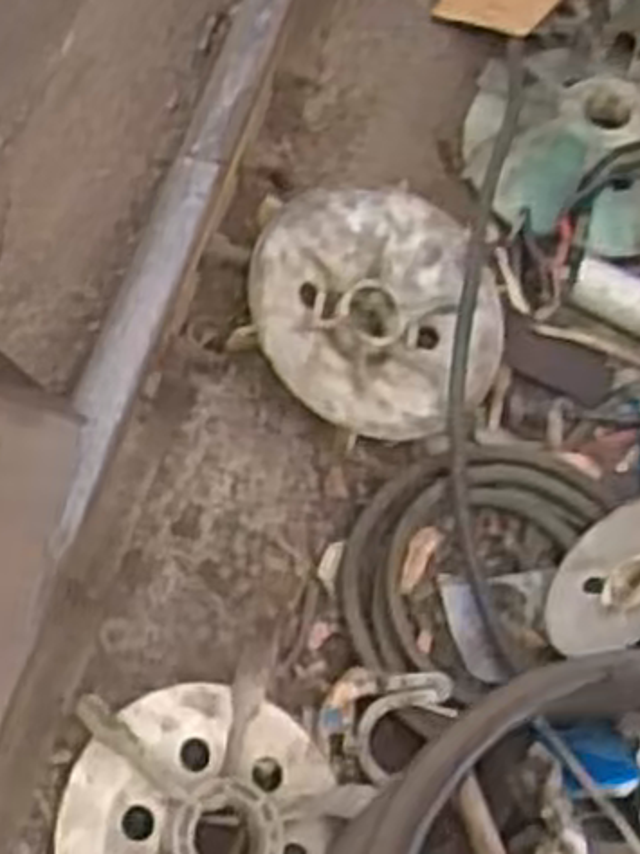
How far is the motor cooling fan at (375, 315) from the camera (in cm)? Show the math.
Opposite edges: (248, 310), (503, 310)
True span ~ 19.9 cm
Apparent span = 503 - 248 = 255 px
Focal length ~ 1390 px
Distance from the camera = focal length * true span / apparent span = 1390 * 19.9 / 255 = 108.5 cm
